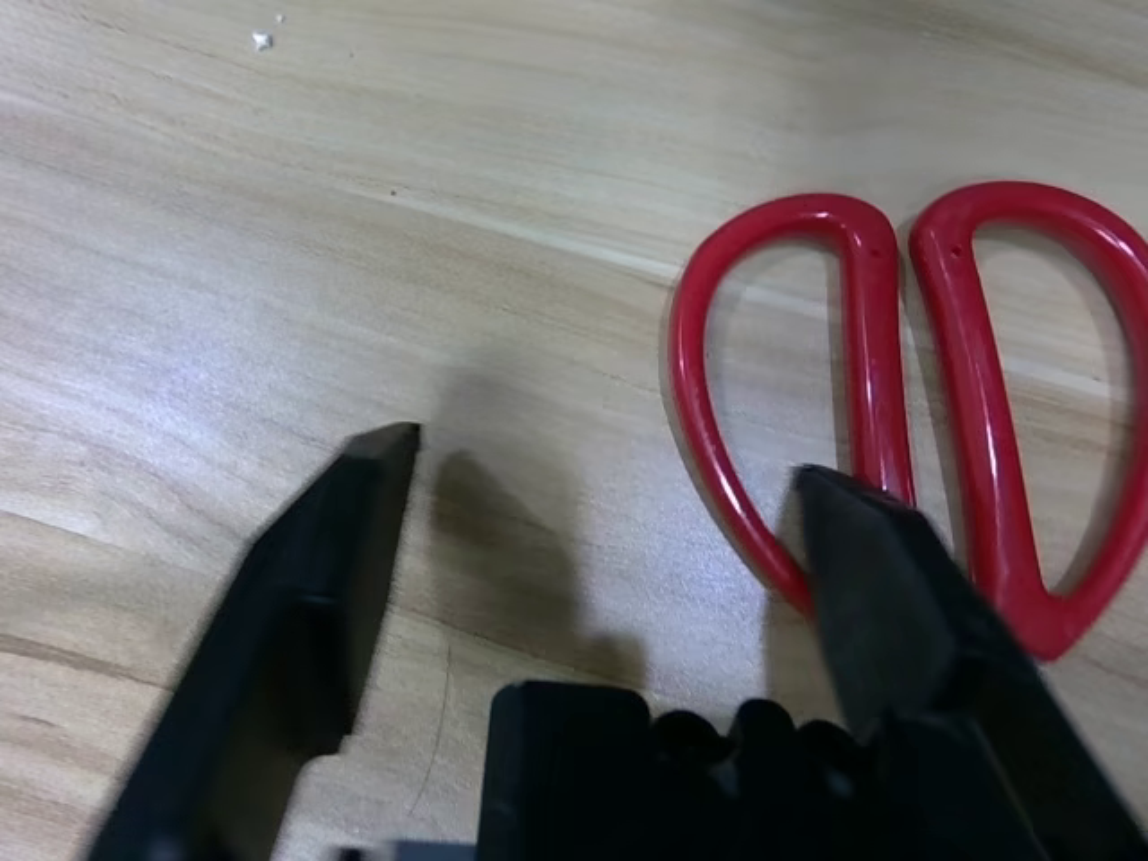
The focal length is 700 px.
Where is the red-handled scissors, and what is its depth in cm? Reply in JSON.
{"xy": [1046, 619], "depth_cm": 10.7}
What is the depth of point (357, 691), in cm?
9.0
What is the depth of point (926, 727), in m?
0.069
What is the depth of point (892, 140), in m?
0.127
